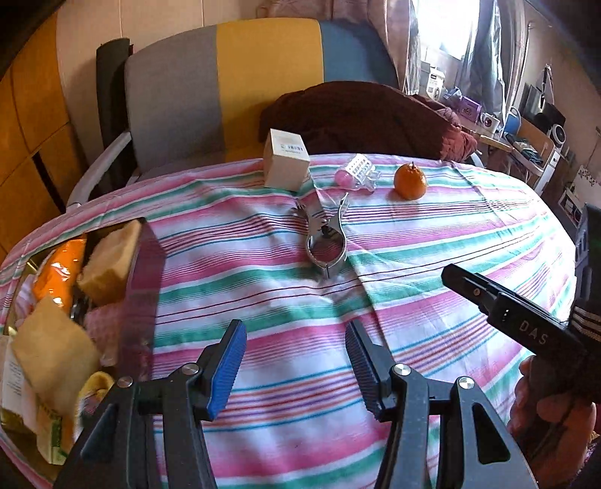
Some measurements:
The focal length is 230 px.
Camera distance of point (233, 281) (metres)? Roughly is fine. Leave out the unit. 0.20
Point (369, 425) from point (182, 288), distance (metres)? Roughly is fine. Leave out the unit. 0.20
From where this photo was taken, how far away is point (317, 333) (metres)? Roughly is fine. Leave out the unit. 0.18
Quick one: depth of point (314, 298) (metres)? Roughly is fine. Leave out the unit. 0.20
